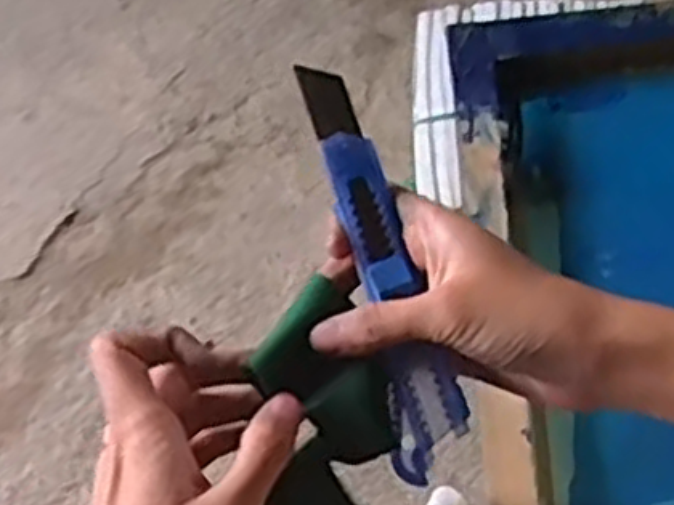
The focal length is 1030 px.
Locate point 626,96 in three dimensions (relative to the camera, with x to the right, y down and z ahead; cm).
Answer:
(24.1, -13.0, 83.2)

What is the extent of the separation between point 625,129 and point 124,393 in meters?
0.593

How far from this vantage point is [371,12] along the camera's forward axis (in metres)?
1.248

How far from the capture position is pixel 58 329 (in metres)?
0.976

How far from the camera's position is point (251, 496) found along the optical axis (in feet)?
1.097

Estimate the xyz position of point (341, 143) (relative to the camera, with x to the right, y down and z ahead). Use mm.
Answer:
(3, -41, 396)

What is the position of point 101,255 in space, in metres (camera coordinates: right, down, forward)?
(-0.222, 0.004, 1.042)

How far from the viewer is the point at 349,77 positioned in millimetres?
1204

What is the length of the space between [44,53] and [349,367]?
992 mm

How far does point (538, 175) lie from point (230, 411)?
18.99 inches

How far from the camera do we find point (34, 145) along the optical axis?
1155mm

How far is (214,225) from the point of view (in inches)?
39.96

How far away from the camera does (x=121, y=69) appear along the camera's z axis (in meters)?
1.220

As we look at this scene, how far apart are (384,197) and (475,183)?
1.323 feet

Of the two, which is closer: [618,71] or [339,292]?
[339,292]

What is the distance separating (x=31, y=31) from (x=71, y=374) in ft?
1.747

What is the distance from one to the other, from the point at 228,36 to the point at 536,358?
0.979 metres

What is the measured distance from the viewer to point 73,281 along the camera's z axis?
102.9 centimetres

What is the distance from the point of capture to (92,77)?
47.99 inches
